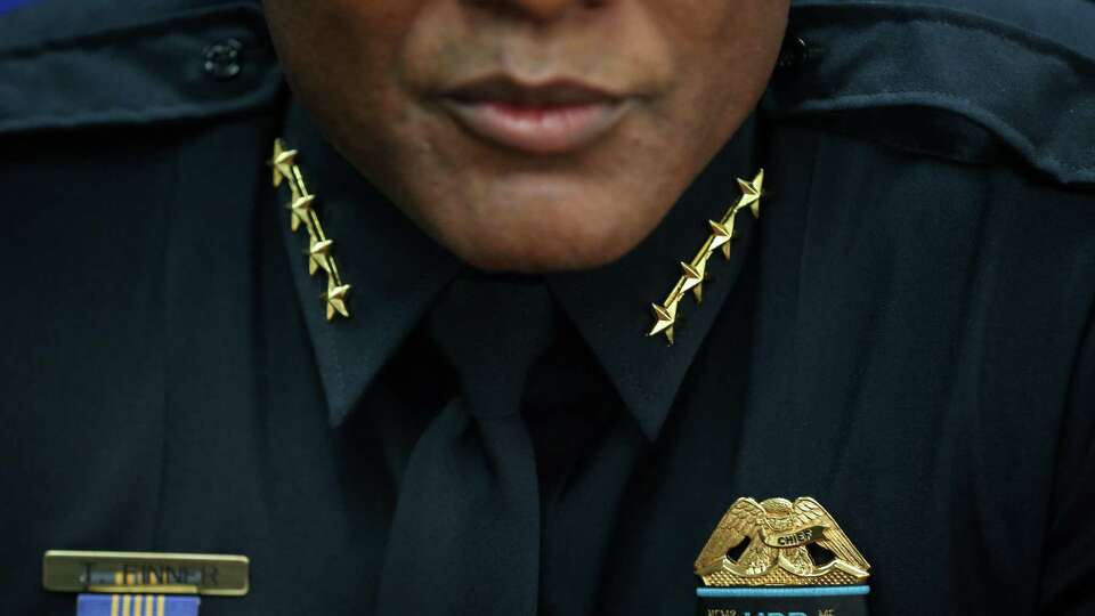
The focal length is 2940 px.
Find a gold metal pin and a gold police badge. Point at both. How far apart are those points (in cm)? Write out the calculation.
Gold metal pin: pixel (145, 573), depth ≈ 92.0 cm
Gold police badge: pixel (780, 548), depth ≈ 88.5 cm
Gap across the image ≈ 19.6 cm
Depth gap = 92.0 − 88.5 = 3.5 cm
Distance = √(gap across the image² + depth gap²) = √(19.6² + 3.5²) = 19.9 cm
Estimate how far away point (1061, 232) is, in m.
0.90
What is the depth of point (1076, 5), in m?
0.95
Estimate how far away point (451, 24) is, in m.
0.82
